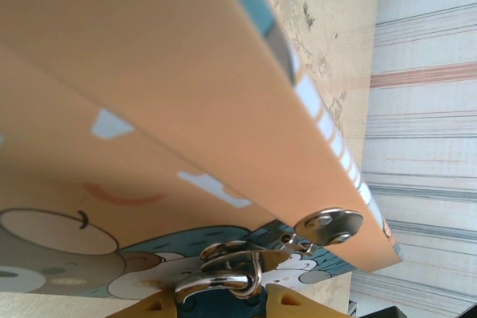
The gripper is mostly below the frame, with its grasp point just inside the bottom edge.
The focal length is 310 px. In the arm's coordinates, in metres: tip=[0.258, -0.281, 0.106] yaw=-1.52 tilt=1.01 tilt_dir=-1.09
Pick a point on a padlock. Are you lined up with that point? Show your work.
Padlock: at (221, 298)
Where the gripper would land if lowered vertically: (61, 252)
Gap right in the picture ≈ -0.010 m, ignoring height (the point only appears right of the landing spot because of the viewpoint)
Gap up in the picture ≈ 0.007 m, ignoring height (the point only appears below the landing spot because of the viewpoint)
Picture right, in the arm's axes = (cos(yaw), sin(yaw)) = (cos(-1.52), sin(-1.52)) = (0.051, -0.999)
Picture up, in the arm's axes = (-sin(yaw), cos(yaw)) = (0.999, 0.051)
Move = gap right × picture right + gap up × picture up = -0.010 × (0.051, -0.999) + 0.007 × (0.999, 0.051) = (0.006, 0.010) m
Goal = tip + move = (0.258, -0.281) + (0.006, 0.010) = (0.264, -0.271) m
Distance to move = √(0.006² + 0.010²) = 0.012 m
Lined up (within 0.02 m)? 0.012 < 0.02, so yes
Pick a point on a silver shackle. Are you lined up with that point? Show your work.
Silver shackle: at (219, 275)
Where the gripper would land if lowered vertically: (61, 252)
Gap right in the picture ≈ -0.014 m, ignoring height (the point only appears right of the landing spot because of the viewpoint)
Gap up in the picture ≈ 0.016 m, ignoring height (the point only appears below the landing spot because of the viewpoint)
Picture right, in the arm's axes = (cos(yaw), sin(yaw)) = (cos(-1.52), sin(-1.52)) = (0.051, -0.999)
Picture up, in the arm's axes = (-sin(yaw), cos(yaw)) = (0.999, 0.051)
Move = gap right × picture right + gap up × picture up = -0.014 × (0.051, -0.999) + 0.016 × (0.999, 0.051) = (0.015, 0.015) m
Goal = tip + move = (0.258, -0.281) + (0.015, 0.015) = (0.273, -0.266) m
Distance to move = √(0.015² + 0.015²) = 0.021 m
Lined up (within 0.02 m)? 0.021 ≥ 0.02, so no
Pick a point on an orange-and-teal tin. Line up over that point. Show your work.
Orange-and-teal tin: at (124, 88)
Where the gripper would land if lowered vertically: (61, 252)
Gap right in the picture ≈ -0.052 m, ignoring height (the point only appears right of the landing spot because of the viewpoint)
Gap up in the picture ≈ 0.051 m
Picture right, in the arm's axes = (cos(yaw), sin(yaw)) = (cos(-1.52), sin(-1.52)) = (0.051, -0.999)
Picture up, in the arm's axes = (-sin(yaw), cos(yaw)) = (0.999, 0.051)
Move = gap right × picture right + gap up × picture up = -0.052 × (0.051, -0.999) + 0.051 × (0.999, 0.051) = (0.048, 0.055) m
Goal = tip + move = (0.258, -0.281) + (0.048, 0.055) = (0.306, -0.226) m
Distance to move = √(0.048² + 0.055²) = 0.073 m
Lined up already (within 0.02 m)? 0.073 ≥ 0.02, so no
